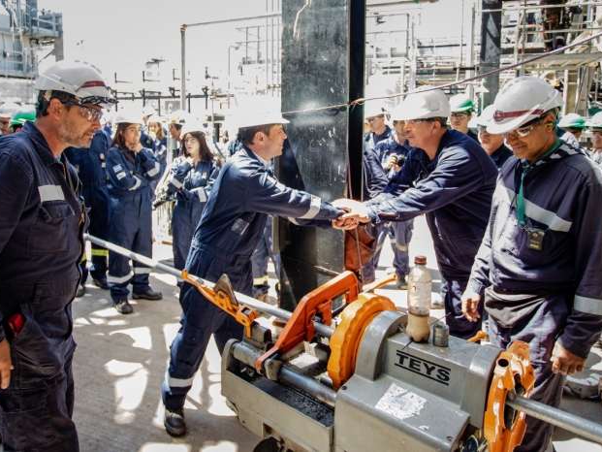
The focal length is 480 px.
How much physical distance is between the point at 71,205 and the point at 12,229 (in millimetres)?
372

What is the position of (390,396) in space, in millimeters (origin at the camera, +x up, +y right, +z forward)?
(-526, 276, 1482)

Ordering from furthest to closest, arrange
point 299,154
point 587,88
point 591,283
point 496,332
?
point 587,88 → point 299,154 → point 496,332 → point 591,283

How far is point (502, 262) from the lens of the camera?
2504 millimetres

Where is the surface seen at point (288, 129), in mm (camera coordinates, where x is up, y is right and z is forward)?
(661, -86, 3299)

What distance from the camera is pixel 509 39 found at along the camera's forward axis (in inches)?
683

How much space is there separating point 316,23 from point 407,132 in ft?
3.60

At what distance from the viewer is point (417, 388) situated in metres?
1.50

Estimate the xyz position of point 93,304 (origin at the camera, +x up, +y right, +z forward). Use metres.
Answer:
(-0.92, -2.45, 5.71)

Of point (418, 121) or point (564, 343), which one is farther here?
point (418, 121)

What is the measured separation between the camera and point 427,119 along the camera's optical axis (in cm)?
347

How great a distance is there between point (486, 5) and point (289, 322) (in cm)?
1101

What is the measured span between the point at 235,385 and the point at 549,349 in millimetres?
1532

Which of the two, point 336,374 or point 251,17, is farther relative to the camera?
point 251,17

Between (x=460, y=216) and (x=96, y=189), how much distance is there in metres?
4.66

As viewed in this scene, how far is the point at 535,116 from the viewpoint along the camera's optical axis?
2353mm

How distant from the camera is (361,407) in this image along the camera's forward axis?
1459mm

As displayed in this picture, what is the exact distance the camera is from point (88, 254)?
26.1 ft

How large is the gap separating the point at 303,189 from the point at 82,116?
4.86 ft

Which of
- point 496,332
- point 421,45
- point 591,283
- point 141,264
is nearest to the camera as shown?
point 591,283

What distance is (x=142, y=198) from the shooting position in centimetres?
574

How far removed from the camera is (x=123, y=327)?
5033mm

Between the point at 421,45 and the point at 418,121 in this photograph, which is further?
the point at 421,45
